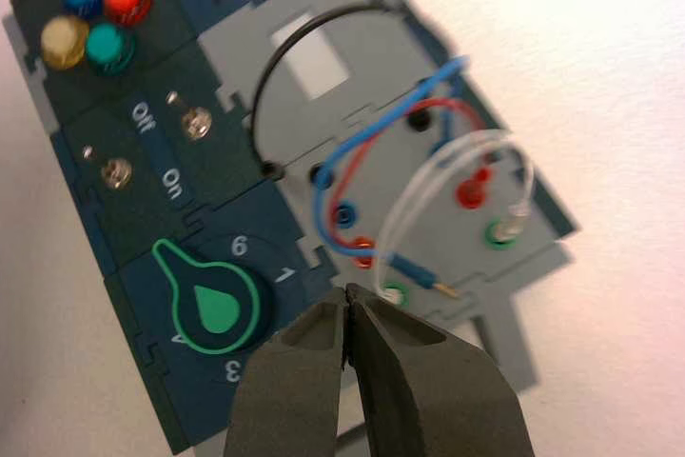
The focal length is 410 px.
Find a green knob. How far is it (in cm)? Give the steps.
Location: (211, 307)
Endpoints: (172, 303), (252, 278)
Apparent size = √((252 − 172)² + (303 − 278)²) = 84 px
Real size ≈ 3.9 cm
Distance from the camera = focal length × real size ÷ apparent size = 410 × 3.9 ÷ 84 = 19.0 cm
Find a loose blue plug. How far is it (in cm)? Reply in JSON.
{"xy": [418, 269], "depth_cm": 17.3}
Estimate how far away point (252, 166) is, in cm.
20.9
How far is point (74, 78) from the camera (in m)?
0.242
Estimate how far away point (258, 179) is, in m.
0.207
